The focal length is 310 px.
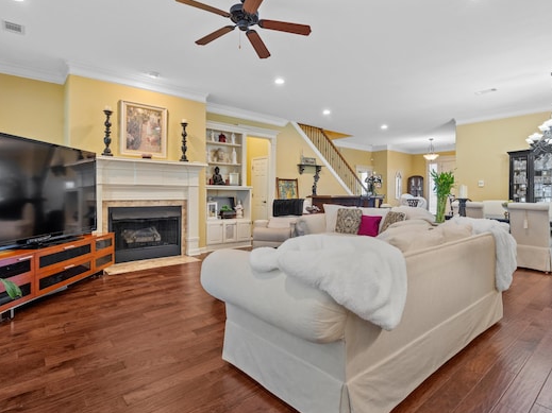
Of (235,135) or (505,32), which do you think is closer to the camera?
(505,32)

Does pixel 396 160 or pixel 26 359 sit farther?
pixel 396 160

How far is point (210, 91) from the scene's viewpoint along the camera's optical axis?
17.9ft

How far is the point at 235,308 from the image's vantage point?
6.12ft

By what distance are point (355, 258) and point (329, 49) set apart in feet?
11.0

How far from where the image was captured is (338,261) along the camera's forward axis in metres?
1.20

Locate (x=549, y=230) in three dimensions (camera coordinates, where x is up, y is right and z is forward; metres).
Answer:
(-0.32, 3.65, 4.06)

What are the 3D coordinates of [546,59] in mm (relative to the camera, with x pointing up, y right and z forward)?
(1889, 3477, 3867)

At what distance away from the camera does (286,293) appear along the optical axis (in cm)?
134

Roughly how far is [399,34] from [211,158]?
13.6ft

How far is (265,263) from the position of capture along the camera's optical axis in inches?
56.3

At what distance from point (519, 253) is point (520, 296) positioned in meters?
1.47

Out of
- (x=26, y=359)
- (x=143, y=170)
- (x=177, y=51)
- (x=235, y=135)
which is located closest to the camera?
(x=26, y=359)

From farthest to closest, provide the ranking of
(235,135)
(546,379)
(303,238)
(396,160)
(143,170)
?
1. (396,160)
2. (235,135)
3. (143,170)
4. (546,379)
5. (303,238)

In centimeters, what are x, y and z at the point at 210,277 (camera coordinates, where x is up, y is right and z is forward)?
(-40, -37, 180)

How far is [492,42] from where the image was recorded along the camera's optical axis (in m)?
3.48

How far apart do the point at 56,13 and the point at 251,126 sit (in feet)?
13.2

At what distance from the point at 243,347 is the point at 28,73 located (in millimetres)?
5103

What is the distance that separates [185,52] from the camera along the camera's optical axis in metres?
3.95

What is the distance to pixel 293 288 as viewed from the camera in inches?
52.2

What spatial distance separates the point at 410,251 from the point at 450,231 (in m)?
0.73

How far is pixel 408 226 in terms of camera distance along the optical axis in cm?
201
